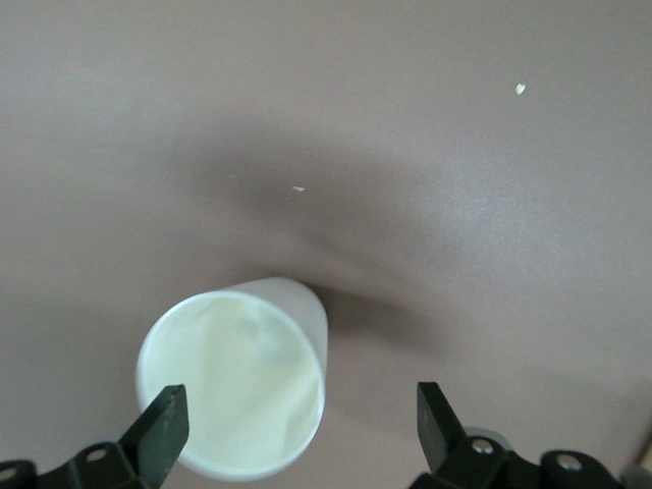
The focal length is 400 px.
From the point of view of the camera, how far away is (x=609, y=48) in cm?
19.5

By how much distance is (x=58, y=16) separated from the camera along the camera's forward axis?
23.1 centimetres

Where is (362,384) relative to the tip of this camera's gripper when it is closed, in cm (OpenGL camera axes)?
(3.1, -2.1, -6.7)

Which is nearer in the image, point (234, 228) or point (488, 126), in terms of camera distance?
point (488, 126)

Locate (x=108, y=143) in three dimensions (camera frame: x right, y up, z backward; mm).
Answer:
(-132, 62, -235)

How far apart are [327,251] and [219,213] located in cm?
6.7

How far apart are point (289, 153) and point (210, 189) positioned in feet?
0.170

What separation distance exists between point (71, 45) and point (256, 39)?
0.113 m

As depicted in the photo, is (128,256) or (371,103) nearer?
(371,103)

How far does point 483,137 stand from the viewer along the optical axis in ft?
0.680

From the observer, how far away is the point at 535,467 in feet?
0.336

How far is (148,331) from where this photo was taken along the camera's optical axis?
0.246 metres

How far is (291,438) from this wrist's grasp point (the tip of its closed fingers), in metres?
0.020

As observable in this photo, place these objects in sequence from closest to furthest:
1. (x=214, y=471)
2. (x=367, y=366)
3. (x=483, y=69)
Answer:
(x=214, y=471) < (x=483, y=69) < (x=367, y=366)

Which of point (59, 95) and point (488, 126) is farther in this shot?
point (59, 95)

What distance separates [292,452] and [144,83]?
213mm

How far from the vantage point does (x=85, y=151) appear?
0.781 feet

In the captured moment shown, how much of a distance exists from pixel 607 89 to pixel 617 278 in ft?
0.320

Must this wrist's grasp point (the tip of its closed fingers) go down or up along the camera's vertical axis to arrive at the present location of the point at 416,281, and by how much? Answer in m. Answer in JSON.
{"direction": "up", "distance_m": 0.040}

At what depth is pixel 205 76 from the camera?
0.223 m

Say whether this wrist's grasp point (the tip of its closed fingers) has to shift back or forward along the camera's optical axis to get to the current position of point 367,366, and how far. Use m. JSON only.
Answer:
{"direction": "forward", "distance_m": 0.065}

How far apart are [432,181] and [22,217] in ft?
0.833

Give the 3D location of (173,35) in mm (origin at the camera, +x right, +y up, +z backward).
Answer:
(-88, 121, -223)

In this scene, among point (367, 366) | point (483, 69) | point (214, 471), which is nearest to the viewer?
point (214, 471)

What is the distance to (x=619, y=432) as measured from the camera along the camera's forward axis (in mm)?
214

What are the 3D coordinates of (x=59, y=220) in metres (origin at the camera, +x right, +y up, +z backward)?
(-0.169, 0.016, -0.245)

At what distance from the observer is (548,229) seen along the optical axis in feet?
0.682
